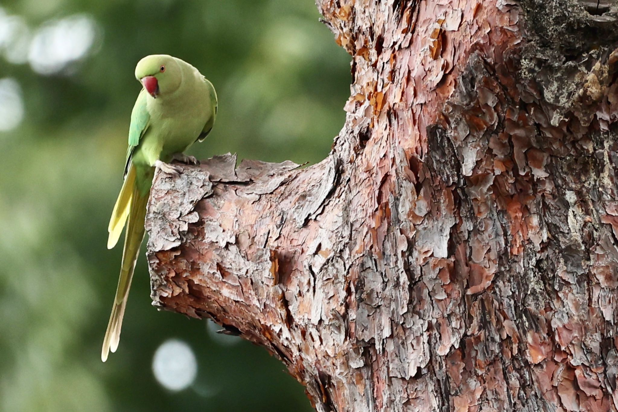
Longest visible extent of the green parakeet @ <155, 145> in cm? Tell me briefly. Approximately 36.0 cm.
